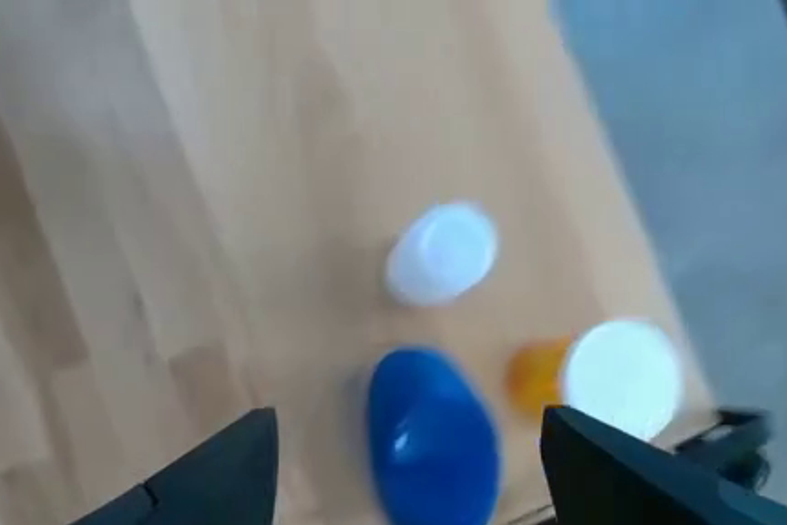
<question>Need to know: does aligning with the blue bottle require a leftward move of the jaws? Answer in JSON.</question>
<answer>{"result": false}</answer>
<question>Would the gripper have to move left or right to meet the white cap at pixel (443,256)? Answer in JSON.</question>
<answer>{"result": "right"}</answer>
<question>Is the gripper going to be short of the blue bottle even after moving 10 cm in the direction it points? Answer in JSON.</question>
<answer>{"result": false}</answer>
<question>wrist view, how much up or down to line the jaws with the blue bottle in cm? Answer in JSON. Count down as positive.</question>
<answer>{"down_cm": 4.2}</answer>
